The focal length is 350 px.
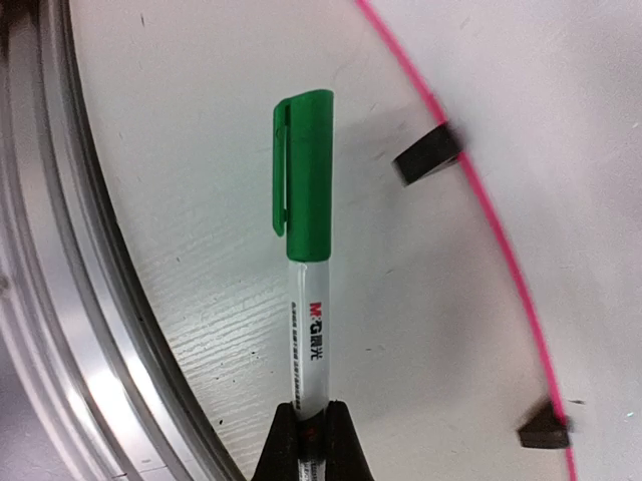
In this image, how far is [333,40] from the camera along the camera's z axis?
0.157 meters

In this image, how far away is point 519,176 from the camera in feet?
0.393

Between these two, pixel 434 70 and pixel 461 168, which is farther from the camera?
pixel 461 168

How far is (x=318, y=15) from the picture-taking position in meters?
0.158

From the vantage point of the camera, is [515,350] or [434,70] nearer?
[434,70]

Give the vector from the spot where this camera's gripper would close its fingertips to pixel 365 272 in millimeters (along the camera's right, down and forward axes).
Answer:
(21, -38, 60)

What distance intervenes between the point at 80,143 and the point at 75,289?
75mm

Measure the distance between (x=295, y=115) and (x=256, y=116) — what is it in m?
0.088

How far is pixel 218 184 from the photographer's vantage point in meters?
0.154

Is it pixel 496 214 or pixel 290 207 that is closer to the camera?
pixel 290 207

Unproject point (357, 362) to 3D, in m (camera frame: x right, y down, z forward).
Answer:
(0.020, 0.056, 0.152)

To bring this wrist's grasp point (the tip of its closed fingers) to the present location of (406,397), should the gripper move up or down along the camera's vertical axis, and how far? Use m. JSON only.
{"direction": "down", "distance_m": 0.024}

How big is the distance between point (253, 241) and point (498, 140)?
0.113 metres

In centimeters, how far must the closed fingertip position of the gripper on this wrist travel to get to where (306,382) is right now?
1.9

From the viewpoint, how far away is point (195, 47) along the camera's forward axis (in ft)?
0.511

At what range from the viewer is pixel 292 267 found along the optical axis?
0.269ft

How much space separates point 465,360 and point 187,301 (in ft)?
0.451

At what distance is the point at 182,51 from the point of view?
0.511ft

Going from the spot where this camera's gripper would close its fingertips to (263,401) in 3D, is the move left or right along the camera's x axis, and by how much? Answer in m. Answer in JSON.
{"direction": "left", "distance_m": 0.026}

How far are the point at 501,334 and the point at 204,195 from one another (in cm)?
16.1

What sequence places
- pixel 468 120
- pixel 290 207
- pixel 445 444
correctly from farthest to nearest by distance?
pixel 445 444
pixel 468 120
pixel 290 207

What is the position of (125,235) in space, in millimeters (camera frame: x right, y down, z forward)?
(-92, -3, 152)

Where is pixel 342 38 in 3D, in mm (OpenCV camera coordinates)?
(15, -105, 157)

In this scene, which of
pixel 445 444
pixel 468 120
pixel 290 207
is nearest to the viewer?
pixel 290 207

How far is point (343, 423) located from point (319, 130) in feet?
0.233

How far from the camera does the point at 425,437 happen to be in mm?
151

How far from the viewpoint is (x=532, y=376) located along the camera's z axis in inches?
6.02
